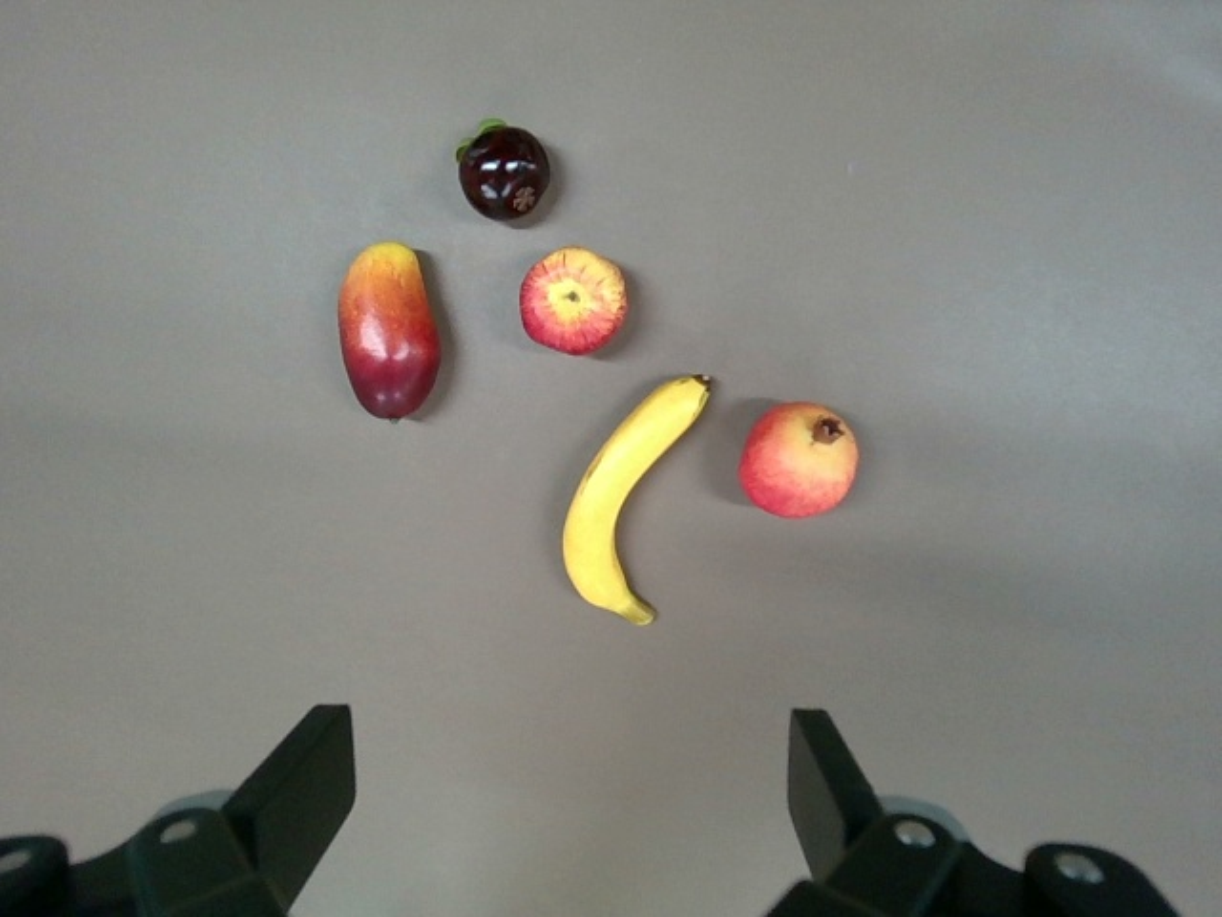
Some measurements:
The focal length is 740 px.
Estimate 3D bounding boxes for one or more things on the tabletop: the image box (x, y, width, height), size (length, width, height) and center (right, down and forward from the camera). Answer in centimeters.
1. red mango: [338, 241, 103, 179]; [11.7, 6.3, 5.5]; [-15.1, -8.9, 52.4] cm
2. yellow banana: [563, 374, 149, 251]; [18.5, 7.5, 3.8]; [1.3, 2.4, 53.8] cm

